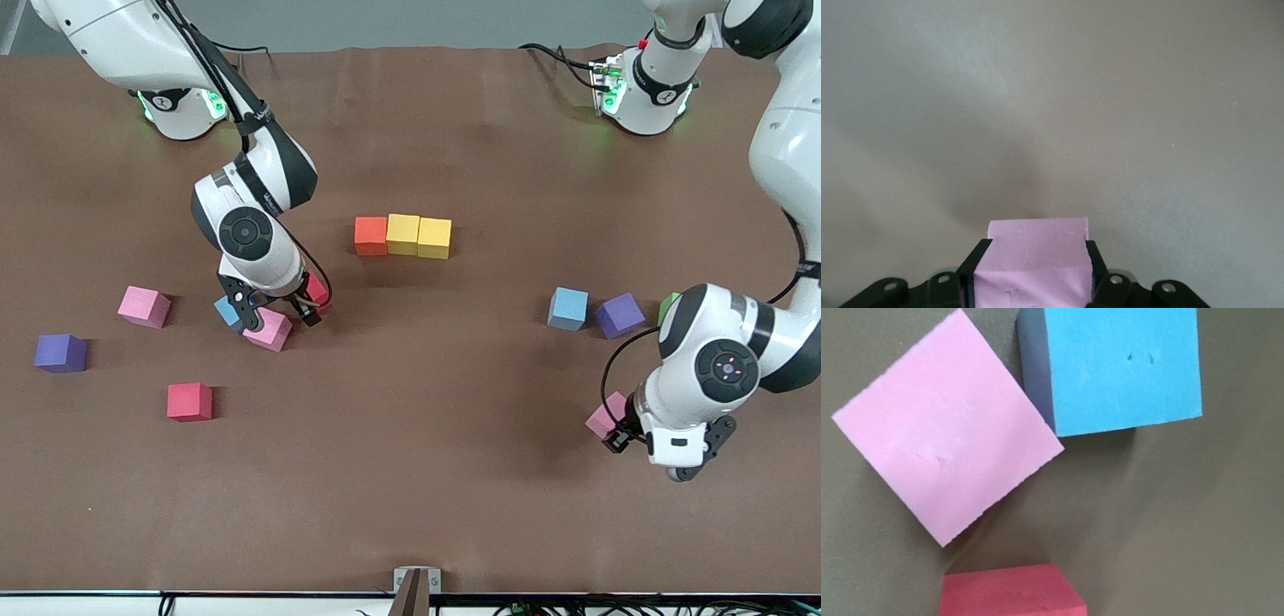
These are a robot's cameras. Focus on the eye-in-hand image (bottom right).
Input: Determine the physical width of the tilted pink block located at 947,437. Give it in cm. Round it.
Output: Probably around 6 cm.
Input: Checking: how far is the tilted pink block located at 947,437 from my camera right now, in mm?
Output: Looks like 138 mm.
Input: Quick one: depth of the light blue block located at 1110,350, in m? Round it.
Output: 0.14 m.
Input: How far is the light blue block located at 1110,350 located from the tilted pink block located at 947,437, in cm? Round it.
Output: It's about 7 cm.
